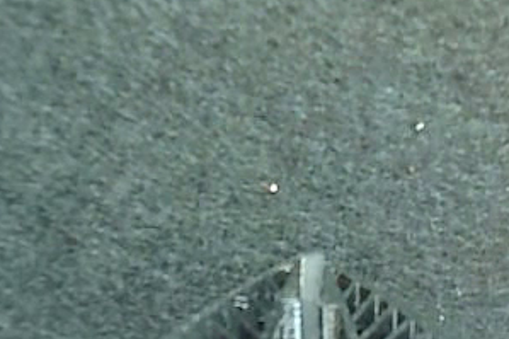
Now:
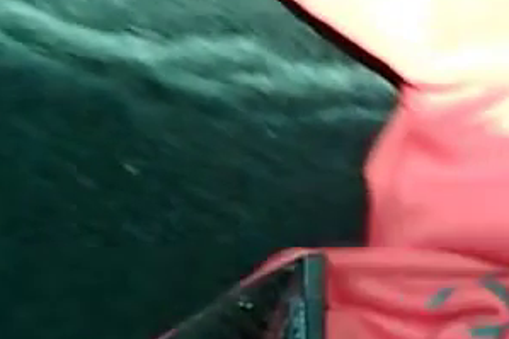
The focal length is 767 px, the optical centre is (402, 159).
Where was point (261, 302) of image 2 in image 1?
on the gripper
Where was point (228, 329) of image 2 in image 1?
on the gripper
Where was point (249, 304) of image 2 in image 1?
on the gripper
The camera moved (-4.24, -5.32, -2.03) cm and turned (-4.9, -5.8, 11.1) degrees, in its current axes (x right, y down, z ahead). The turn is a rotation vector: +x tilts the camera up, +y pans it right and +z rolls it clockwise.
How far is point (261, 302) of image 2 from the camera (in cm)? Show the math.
In image 1: it moves with the camera, so can't triangulate
Depth by eye ≈ 11.8 cm
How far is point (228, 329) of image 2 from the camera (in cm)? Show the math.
In image 1: it moves with the camera, so can't triangulate
Depth by eye ≈ 10.8 cm
